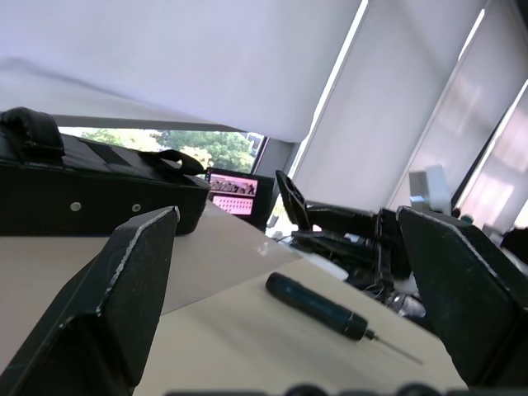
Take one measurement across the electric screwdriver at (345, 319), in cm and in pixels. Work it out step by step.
Real size ≈ 3.8 cm
Endpoints: (338, 333), (350, 310)
Size in pixels = sqrt((350 - 338)^2 + (333 - 310)^2) = 26 px
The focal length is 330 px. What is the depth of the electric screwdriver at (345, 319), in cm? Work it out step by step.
Distance from the camera = focal length * real size / size in pixels = 330 * 3.8 / 26 = 48.2 cm
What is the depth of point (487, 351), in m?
0.06
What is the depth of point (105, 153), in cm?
51.7
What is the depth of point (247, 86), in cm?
114.7
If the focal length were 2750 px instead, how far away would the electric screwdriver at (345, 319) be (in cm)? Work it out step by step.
Distance from the camera = focal length * real size / size in pixels = 2750 * 3.8 / 26 = 401.9 cm
